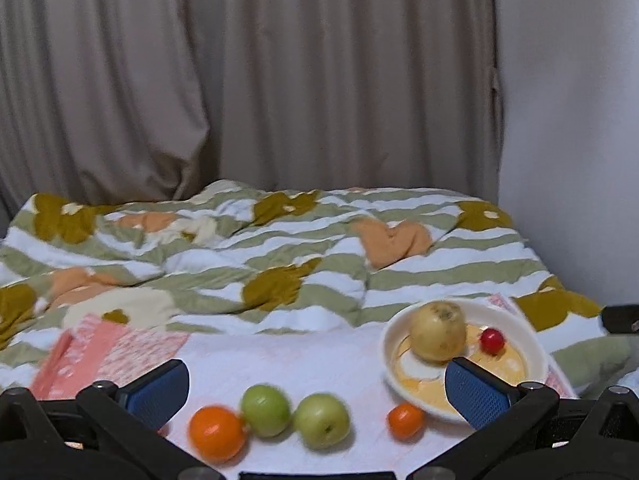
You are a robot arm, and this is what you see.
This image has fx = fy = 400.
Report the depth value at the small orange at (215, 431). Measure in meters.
0.347 m

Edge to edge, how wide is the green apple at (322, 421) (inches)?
2.0 in

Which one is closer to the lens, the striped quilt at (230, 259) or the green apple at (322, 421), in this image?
the green apple

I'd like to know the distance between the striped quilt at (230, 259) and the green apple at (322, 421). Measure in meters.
0.737 m

